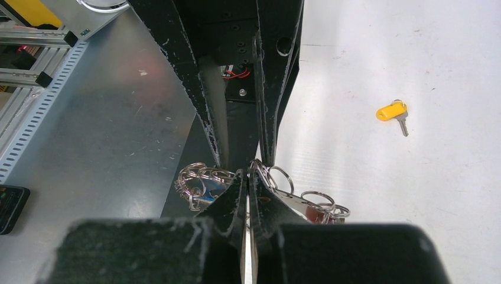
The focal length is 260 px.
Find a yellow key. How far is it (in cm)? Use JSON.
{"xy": [391, 110], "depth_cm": 40.5}
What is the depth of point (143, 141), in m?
0.463
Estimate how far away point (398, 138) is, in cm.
39.3
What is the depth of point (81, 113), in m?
0.516
